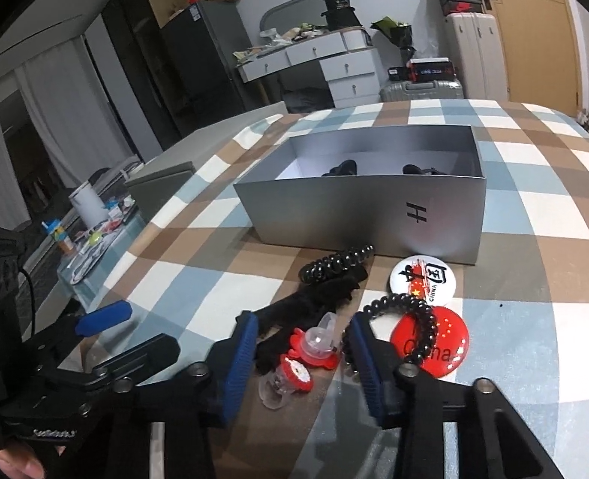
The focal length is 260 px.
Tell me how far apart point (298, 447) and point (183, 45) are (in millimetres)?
2423

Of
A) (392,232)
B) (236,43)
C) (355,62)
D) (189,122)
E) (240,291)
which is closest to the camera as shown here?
(392,232)

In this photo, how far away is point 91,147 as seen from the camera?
2.378m

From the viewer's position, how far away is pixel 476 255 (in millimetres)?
138

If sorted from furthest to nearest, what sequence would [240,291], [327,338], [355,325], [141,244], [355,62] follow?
[355,62] > [141,244] > [240,291] > [327,338] > [355,325]

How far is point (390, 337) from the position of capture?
131 millimetres

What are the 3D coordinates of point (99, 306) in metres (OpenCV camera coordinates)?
(-0.260, 0.084, 0.272)

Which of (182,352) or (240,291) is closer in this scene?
(182,352)

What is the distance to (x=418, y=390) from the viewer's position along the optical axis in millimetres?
61

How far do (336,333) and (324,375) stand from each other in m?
0.027

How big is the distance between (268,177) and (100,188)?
5.304ft

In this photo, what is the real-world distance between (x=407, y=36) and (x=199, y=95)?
5.543 ft

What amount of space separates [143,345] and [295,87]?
232.9 centimetres

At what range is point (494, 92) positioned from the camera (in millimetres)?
1034

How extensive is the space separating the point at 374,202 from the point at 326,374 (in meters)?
0.104

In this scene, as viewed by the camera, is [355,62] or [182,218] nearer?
[182,218]

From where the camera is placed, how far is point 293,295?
0.161m

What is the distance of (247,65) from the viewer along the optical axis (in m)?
1.619

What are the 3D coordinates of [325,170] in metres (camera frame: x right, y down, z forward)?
(0.032, -0.072, 0.270)

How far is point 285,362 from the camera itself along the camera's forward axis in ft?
0.405

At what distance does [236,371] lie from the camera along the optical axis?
0.079 m

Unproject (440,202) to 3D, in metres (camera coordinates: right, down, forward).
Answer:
(0.082, -0.021, 0.131)

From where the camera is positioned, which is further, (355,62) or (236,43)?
(236,43)
